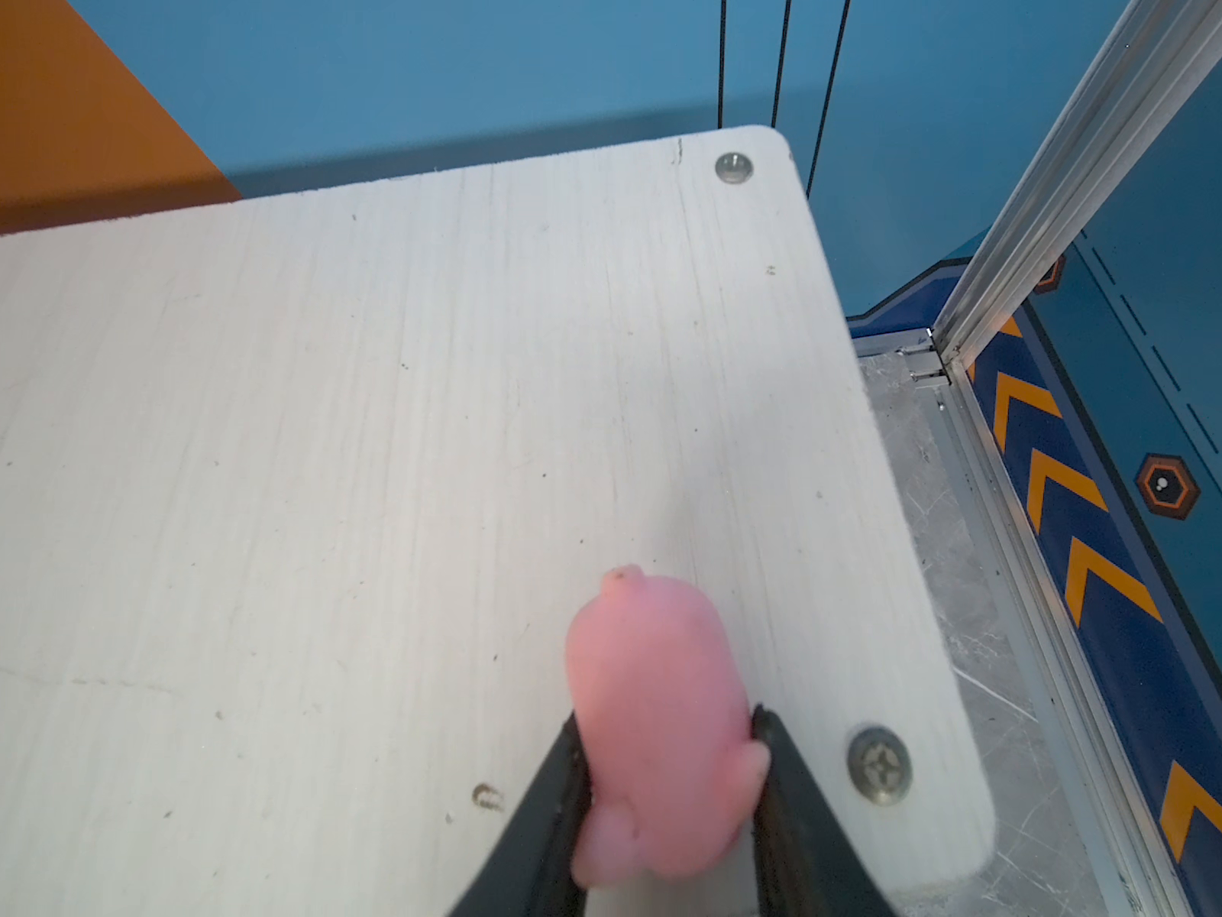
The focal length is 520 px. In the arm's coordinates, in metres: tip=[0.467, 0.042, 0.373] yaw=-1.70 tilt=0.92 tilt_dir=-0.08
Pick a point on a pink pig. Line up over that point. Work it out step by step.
Pink pig: pixel (656, 659)
Going straight down, the gripper lands at: (666, 737)
Gap right in the picture ~ 0.000 m
Gap up in the picture ~ 0.011 m
Picture right, in the arm's axes = (cos(yaw), sin(yaw)) = (cos(-1.70), sin(-1.70)) = (-0.129, -0.992)
Picture up, in the arm's axes = (-sin(yaw), cos(yaw)) = (0.992, -0.129)
Move = gap right * picture right + gap up * picture up = 0.000 * (-0.129, -0.992) + 0.011 * (0.992, -0.129) = (0.011, -0.001) m
New position = tip + move = (0.467, 0.042) + (0.011, -0.001) = (0.478, 0.041) m
Length of the move = sqrt(0.011**2 + (-0.001)**2) = 0.011 m
Lined up before the move (within 0.02 m)? 0.011 < 0.02, so yes
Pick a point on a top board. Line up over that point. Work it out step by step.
Top board: pixel (353, 476)
Going straight down, the gripper lands at: (666, 737)
Gap right in the picture ~ -0.082 m
Gap up in the picture ~ 0.056 m
Picture right, in the arm's axes = (cos(yaw), sin(yaw)) = (cos(-1.70), sin(-1.70)) = (-0.129, -0.992)
Picture up, in the arm's axes = (-sin(yaw), cos(yaw)) = (0.992, -0.129)
Move = gap right * picture right + gap up * picture up = -0.082 * (-0.129, -0.992) + 0.056 * (0.992, -0.129) = (0.066, 0.074) m
New position = tip + move = (0.467, 0.042) + (0.066, 0.074) = (0.533, 0.116) m
Length of the move = sqrt(0.066**2 + 0.074**2) = 0.099 m
Lined up before the move (within 0.02 m)? 0.099 >= 0.02, so no
